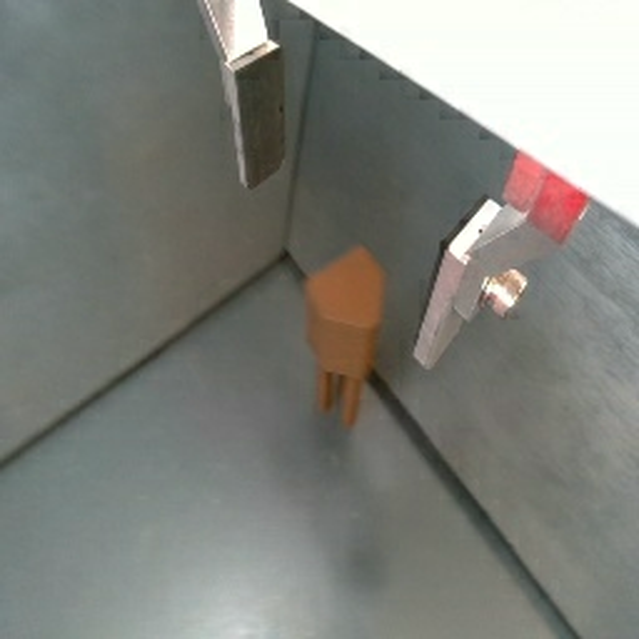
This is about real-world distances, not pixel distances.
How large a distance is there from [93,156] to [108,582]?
8.26 inches

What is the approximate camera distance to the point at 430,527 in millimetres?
251

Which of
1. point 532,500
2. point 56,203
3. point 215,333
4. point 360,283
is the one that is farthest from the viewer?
point 215,333

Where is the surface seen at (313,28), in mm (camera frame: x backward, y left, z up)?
(-333, -1, 189)

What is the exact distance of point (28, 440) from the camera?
268 millimetres

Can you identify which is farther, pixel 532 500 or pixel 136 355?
pixel 136 355

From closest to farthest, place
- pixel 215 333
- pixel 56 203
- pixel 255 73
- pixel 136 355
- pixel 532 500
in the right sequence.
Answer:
pixel 255 73, pixel 532 500, pixel 56 203, pixel 136 355, pixel 215 333

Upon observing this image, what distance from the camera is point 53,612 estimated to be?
229 millimetres

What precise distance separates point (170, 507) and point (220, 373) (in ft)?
0.262

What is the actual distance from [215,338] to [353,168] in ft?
0.488

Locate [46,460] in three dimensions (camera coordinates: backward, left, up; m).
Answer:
(-0.269, 0.185, -0.072)

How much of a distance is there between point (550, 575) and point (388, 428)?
0.375 feet

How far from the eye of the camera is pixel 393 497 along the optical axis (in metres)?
0.260

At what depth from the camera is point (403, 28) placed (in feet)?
0.256

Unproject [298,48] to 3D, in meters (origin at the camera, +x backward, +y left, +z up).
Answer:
(-0.328, 0.012, 0.173)

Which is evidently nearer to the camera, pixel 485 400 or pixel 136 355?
pixel 485 400

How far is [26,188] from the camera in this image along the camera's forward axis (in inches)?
9.97

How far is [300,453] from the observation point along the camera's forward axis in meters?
0.273

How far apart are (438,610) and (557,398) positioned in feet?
0.386

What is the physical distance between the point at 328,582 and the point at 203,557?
0.258ft

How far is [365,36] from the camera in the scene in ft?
0.273

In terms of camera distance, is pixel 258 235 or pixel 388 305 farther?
pixel 258 235

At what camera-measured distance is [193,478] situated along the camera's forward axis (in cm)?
26.5
